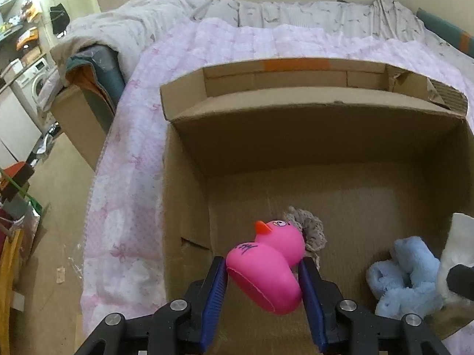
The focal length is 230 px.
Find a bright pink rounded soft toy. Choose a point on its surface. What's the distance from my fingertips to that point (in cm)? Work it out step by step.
Where the fingertips would meet: at (262, 262), depth ≈ 13.1 cm
Bright pink rounded soft toy: at (260, 265), depth ≈ 9.8 cm
Ahead = object depth - fingertip depth = 9.8 - 13.1 = -3.3 cm
Right of the fingertips ≈ -0.1 cm
Down from the fingertips ≈ -0.7 cm
Straight-line distance = √(ahead² + right² + down²) = √((-3.3)² + (-0.1)² + (-0.7)²) = 3.4 cm
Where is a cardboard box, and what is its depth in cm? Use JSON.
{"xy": [378, 151], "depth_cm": 22.1}
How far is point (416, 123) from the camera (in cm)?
16.7
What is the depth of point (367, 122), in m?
0.17
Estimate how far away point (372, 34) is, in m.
0.71
